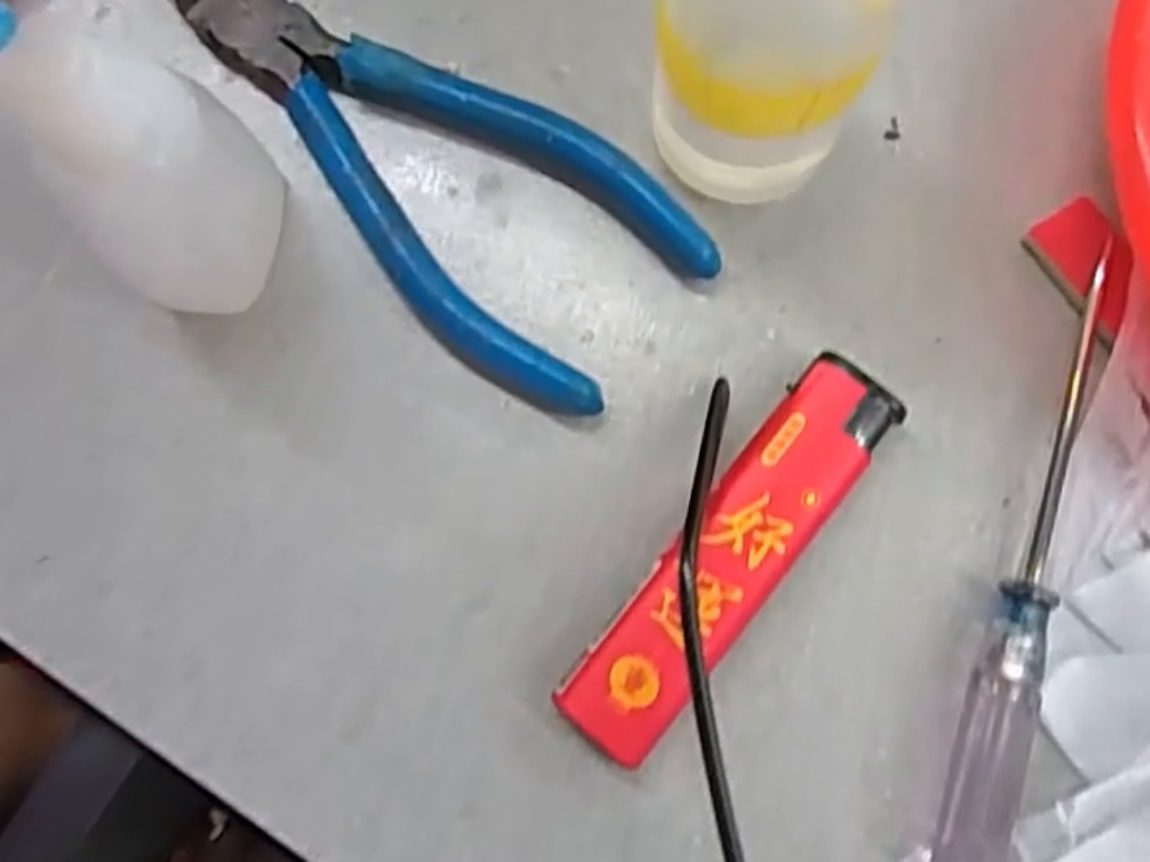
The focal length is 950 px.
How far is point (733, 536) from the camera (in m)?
0.164
